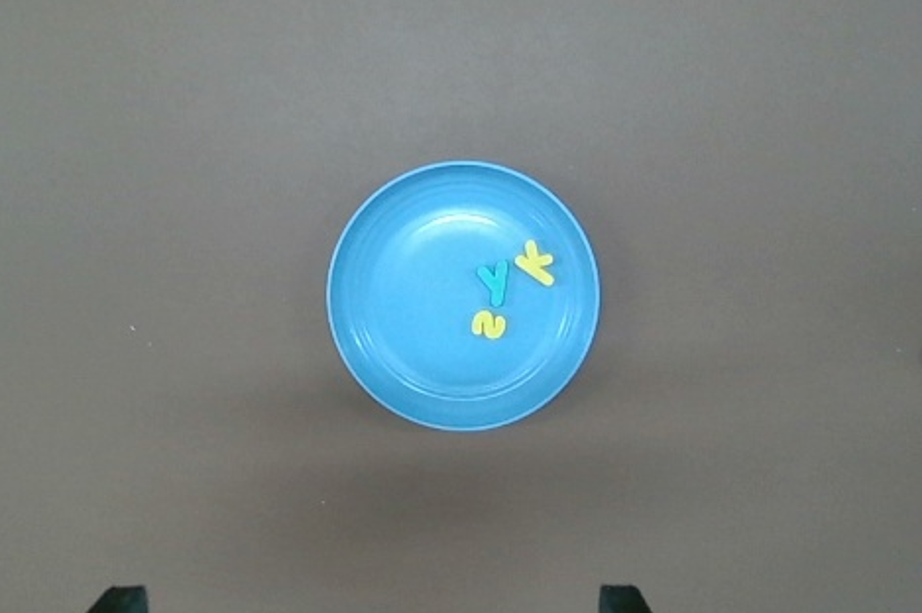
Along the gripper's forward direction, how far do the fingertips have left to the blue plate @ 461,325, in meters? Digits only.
0.41
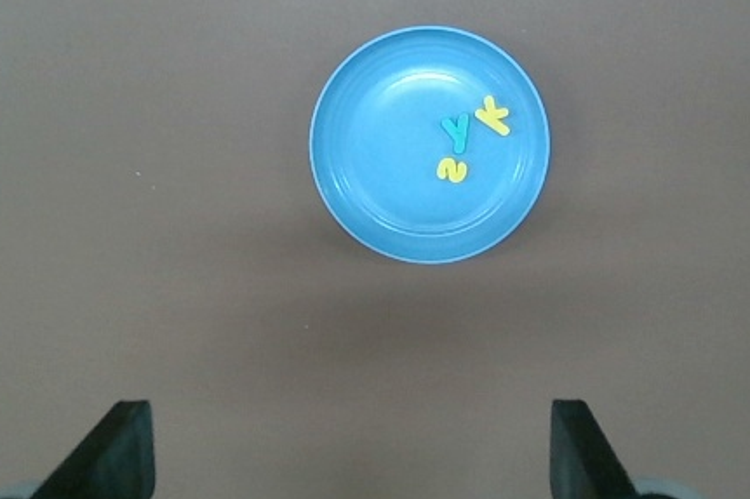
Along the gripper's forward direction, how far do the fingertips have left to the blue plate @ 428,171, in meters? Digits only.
0.41
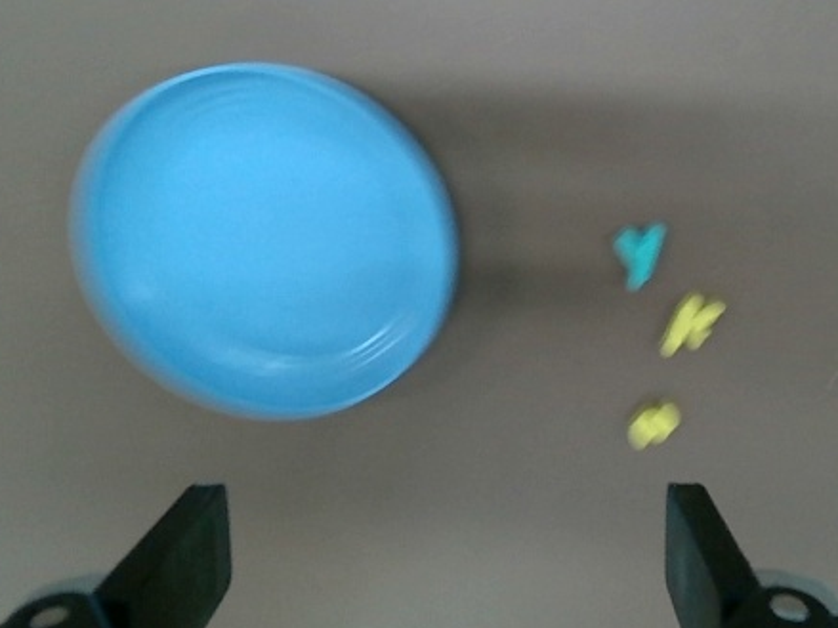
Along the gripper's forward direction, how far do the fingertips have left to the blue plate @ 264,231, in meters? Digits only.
0.24
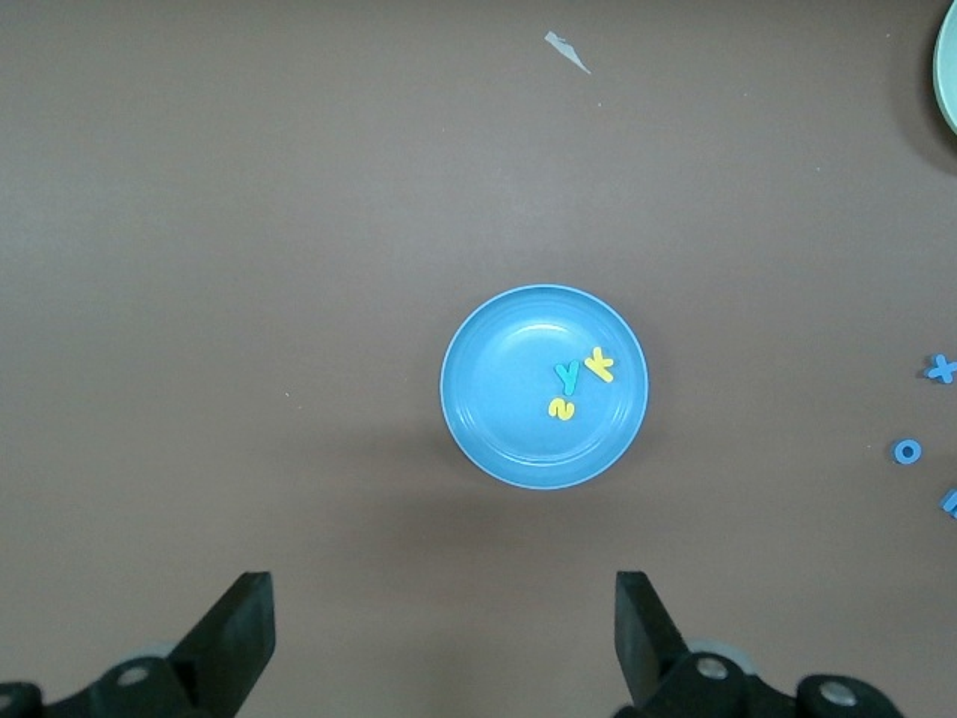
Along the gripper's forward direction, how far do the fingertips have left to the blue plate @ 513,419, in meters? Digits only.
0.41
